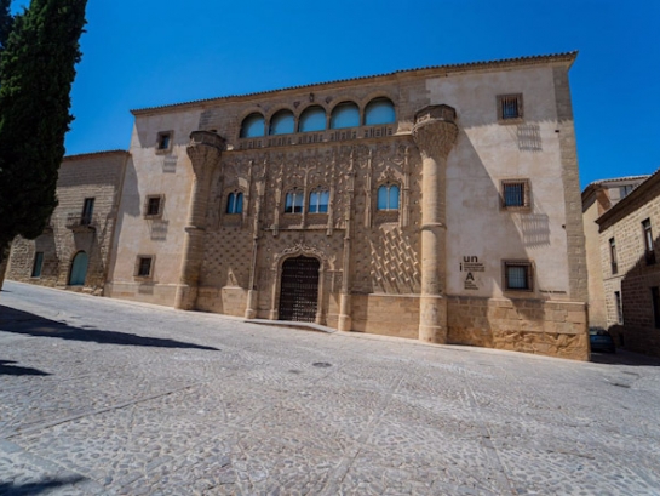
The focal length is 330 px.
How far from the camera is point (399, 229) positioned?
1381 centimetres

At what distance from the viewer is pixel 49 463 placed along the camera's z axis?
249 cm

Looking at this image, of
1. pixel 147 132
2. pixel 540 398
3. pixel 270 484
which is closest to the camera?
pixel 270 484

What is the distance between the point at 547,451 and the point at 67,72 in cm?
1388

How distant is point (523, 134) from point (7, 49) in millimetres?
17046

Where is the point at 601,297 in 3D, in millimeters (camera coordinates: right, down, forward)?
(16881, 3077, 19990)

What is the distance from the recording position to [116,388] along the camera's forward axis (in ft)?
14.0

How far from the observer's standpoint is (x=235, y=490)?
2311mm

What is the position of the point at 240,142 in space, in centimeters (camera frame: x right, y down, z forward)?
(-464, -548, 1732)

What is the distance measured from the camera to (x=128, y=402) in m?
3.85

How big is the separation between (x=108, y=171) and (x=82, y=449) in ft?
69.6

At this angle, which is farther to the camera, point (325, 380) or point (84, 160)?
point (84, 160)

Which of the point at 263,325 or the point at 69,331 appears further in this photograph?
the point at 263,325

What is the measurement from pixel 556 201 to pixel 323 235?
30.6 ft

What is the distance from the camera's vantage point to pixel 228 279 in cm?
1598

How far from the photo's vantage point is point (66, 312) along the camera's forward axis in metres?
11.4

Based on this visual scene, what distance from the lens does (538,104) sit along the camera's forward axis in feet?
43.2

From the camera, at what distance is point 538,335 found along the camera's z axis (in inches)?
456

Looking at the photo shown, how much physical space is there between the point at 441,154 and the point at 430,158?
47 centimetres

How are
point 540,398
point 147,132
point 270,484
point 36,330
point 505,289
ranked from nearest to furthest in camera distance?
point 270,484, point 540,398, point 36,330, point 505,289, point 147,132

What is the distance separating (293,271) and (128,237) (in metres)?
9.91

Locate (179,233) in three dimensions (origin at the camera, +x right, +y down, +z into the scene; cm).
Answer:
(-770, -76, 1725)

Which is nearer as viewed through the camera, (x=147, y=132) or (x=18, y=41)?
(x=18, y=41)
